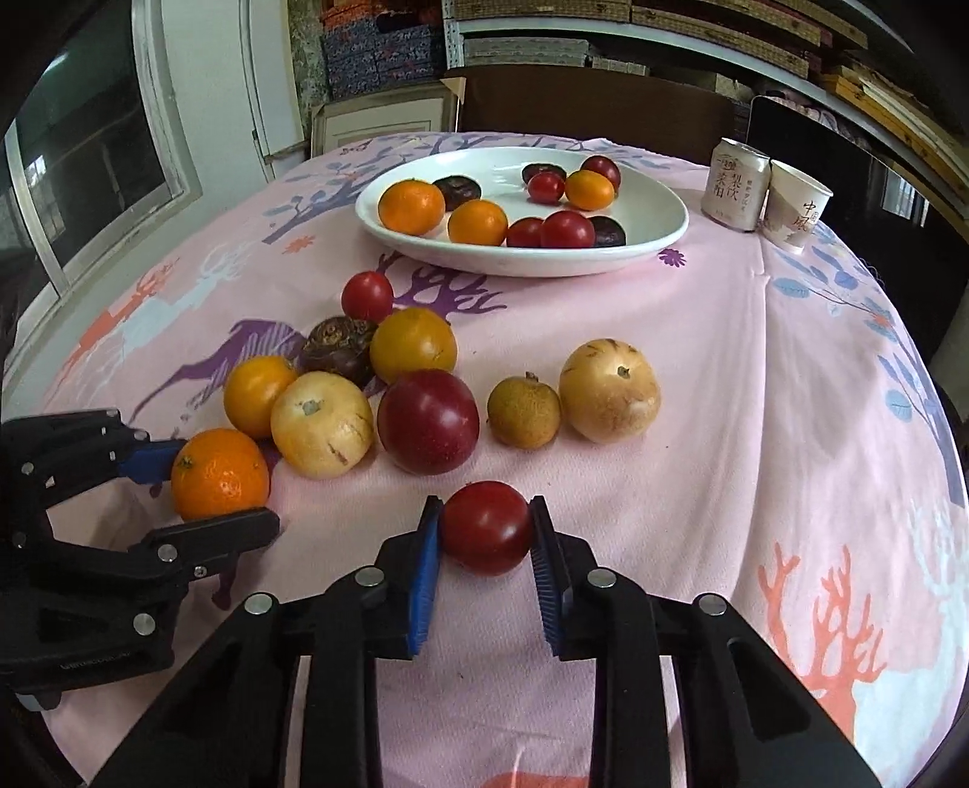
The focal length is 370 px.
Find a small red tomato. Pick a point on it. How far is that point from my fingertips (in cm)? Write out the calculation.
Where the fingertips would meet: pixel (490, 516), depth: about 12.9 cm
Small red tomato: pixel (486, 528), depth: about 10.4 cm
Forward = object depth - fingertip depth = 10.4 - 12.9 = -2.5 cm
Right of the fingertips: about -0.1 cm
Down from the fingertips: about -0.3 cm
Straight-line distance = sqrt(forward^2 + right^2 + down^2) = sqrt((-2.5)^2 + (-0.1)^2 + (-0.3)^2) = 2.5 cm
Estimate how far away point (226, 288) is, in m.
0.245
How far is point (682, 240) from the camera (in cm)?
25.1
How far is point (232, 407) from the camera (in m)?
0.134
